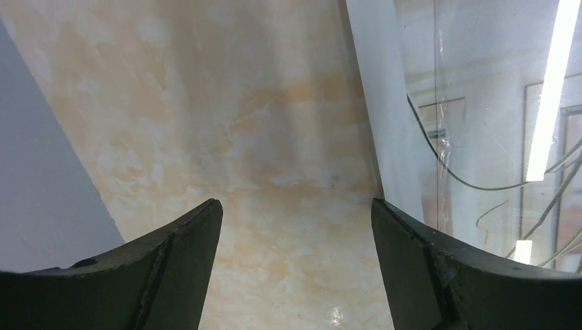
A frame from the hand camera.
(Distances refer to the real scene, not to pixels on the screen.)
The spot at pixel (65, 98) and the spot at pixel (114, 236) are 10.2 cm apart.
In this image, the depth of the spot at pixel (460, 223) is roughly 14.0 cm.
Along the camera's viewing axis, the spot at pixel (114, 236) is 21.5 cm out.
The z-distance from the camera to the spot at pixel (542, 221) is 13.2 cm.
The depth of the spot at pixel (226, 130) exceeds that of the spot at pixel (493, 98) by 3.7 cm.
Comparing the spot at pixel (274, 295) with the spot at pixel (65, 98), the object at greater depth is the spot at pixel (274, 295).
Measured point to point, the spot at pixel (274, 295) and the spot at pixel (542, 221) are 15.6 cm apart.
